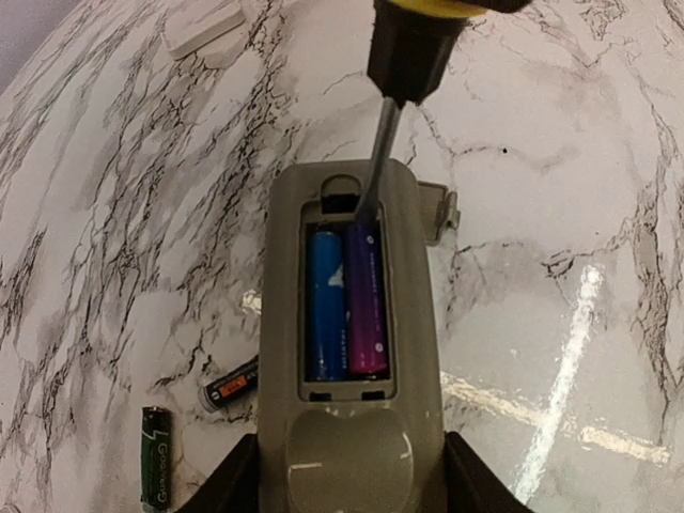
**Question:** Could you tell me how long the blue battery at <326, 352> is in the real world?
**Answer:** ~4.0 cm

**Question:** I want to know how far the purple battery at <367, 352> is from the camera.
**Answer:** ~8.7 cm

